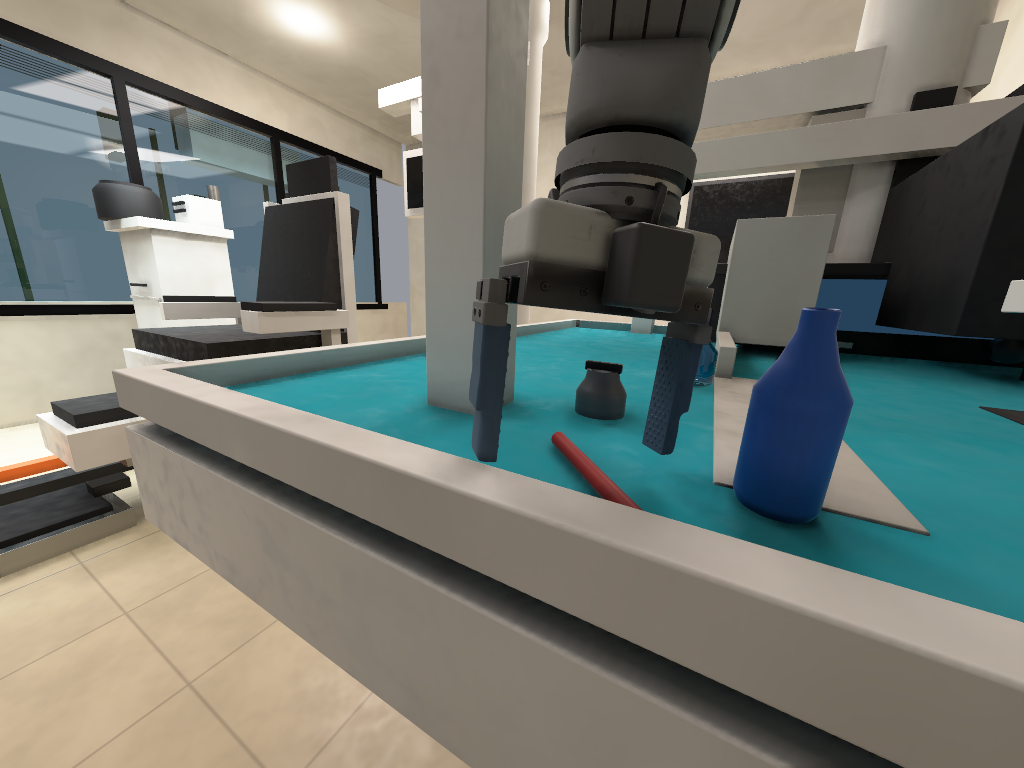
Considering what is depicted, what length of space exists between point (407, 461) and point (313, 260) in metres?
2.41

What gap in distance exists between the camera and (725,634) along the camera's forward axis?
120 millimetres

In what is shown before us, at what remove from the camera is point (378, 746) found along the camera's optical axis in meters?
0.88

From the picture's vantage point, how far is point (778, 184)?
11.044ft

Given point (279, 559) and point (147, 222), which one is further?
point (147, 222)

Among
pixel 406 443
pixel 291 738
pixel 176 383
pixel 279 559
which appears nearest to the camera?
pixel 406 443

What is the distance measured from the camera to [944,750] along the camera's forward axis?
0.322 feet

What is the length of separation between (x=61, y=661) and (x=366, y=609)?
1613mm

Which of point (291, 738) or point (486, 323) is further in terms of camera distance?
point (291, 738)

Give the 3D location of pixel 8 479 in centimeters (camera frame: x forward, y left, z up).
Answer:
(195.9, 272.0, -51.6)

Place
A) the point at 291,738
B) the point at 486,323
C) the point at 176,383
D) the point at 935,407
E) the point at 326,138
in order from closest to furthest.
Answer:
the point at 486,323
the point at 176,383
the point at 935,407
the point at 291,738
the point at 326,138

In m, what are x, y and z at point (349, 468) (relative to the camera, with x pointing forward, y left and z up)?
(0.203, 0.091, -0.047)

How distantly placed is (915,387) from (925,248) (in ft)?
1.33

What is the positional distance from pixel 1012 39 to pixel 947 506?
380.8 centimetres

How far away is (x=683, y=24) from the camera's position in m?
0.15

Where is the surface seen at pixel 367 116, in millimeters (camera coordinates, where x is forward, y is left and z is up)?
(4534, 1807, 3344)

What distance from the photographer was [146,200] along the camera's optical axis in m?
2.51

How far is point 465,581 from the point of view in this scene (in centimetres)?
19.1

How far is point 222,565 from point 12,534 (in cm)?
200.7

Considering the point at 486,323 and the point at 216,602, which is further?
the point at 216,602

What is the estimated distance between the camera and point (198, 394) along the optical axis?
0.29 m

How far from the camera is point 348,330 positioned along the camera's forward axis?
2.28 m

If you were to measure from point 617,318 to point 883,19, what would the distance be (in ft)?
11.35
